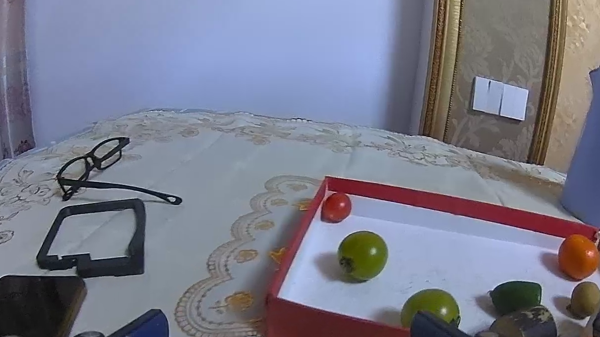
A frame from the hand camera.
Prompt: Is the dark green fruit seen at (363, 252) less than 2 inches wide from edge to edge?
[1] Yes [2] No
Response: [1]

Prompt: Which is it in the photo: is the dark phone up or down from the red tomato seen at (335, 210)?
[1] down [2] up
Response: [1]

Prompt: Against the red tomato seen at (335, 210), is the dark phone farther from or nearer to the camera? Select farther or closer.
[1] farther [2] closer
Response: [2]

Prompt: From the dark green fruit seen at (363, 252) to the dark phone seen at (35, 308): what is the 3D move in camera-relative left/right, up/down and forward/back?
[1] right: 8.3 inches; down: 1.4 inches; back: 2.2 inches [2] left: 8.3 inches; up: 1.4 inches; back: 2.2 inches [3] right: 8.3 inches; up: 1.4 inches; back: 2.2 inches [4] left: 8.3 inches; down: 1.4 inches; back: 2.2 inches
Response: [4]

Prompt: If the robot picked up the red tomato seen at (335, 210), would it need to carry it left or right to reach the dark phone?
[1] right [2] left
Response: [2]

